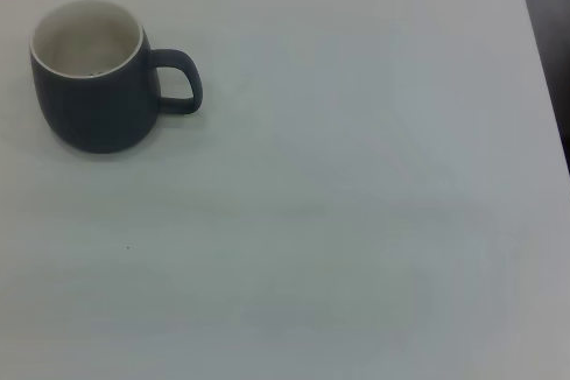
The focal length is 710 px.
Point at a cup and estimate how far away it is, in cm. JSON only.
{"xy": [93, 60], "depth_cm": 56.1}
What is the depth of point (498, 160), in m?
0.576
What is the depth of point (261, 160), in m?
0.573
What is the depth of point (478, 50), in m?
0.633
